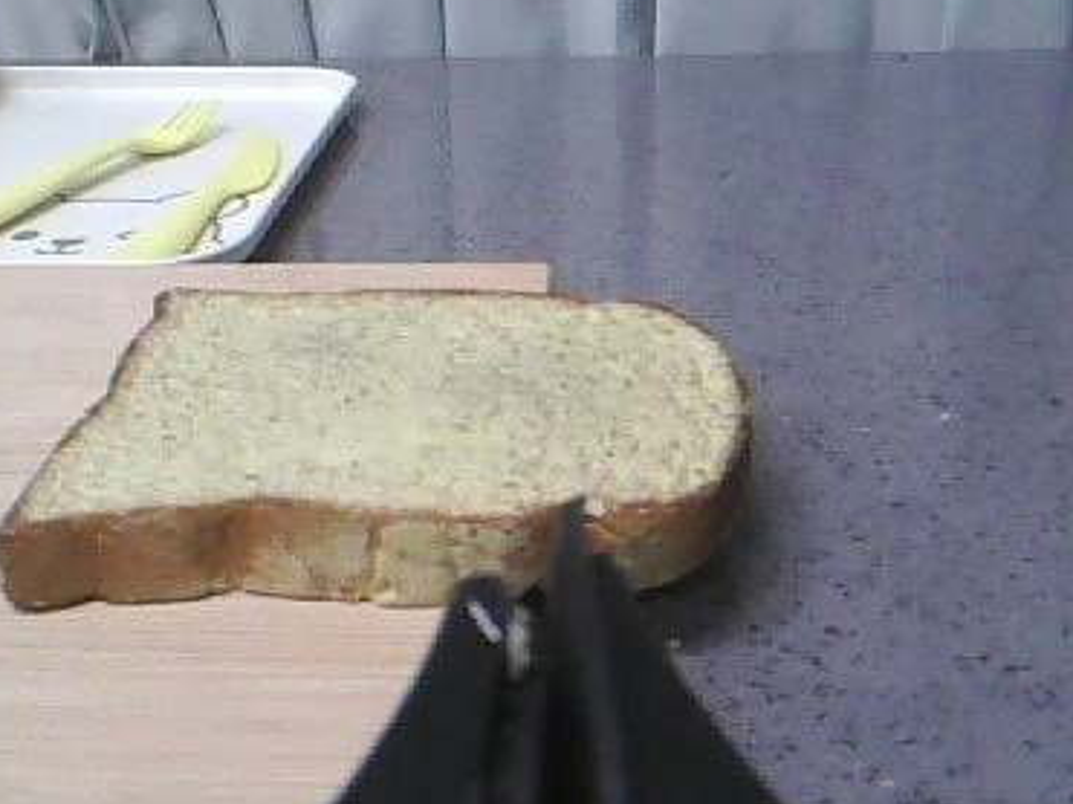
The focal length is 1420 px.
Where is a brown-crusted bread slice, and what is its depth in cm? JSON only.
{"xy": [380, 446], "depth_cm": 28.7}
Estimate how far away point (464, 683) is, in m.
0.093
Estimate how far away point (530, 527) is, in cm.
25.9
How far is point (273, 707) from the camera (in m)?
0.240
